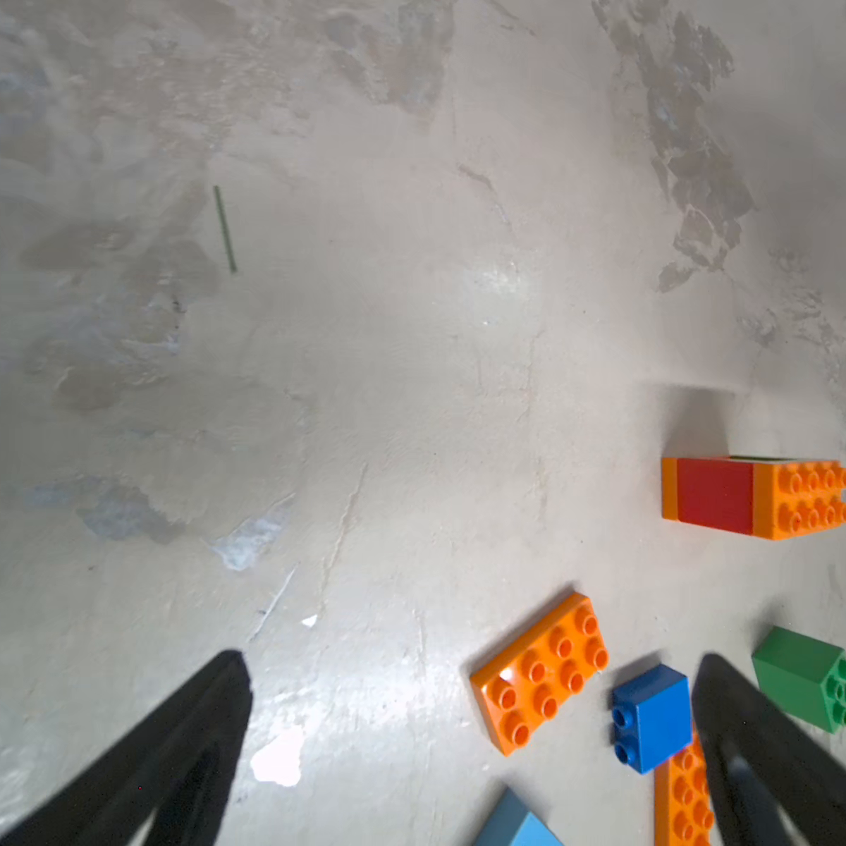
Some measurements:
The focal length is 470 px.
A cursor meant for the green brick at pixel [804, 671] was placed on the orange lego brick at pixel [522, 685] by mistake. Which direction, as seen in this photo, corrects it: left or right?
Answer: right
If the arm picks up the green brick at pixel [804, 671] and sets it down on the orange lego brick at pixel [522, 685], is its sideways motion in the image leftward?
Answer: yes
